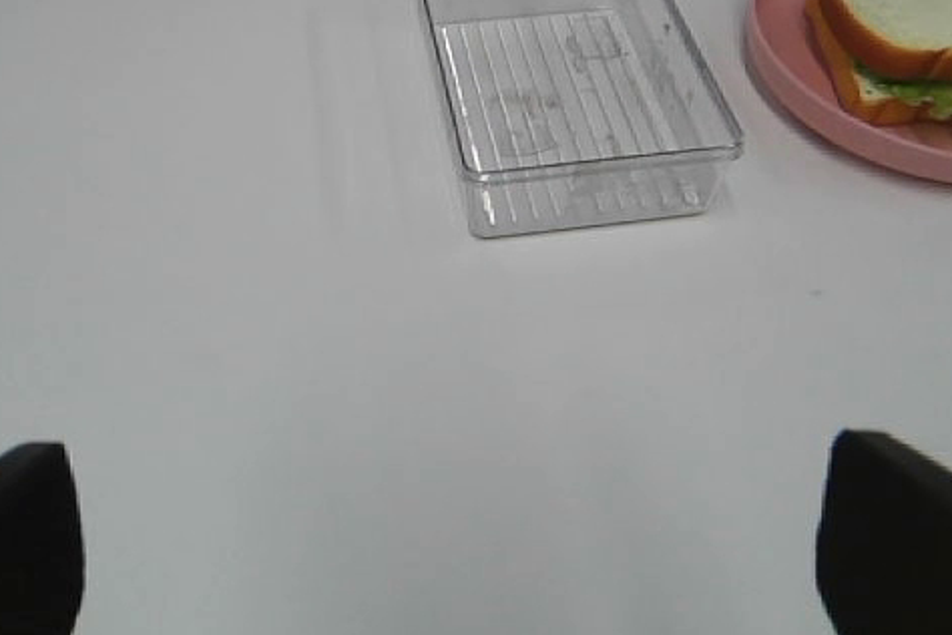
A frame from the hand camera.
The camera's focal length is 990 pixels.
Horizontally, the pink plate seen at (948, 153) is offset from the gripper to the right.
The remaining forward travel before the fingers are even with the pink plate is 36.6 centimetres.
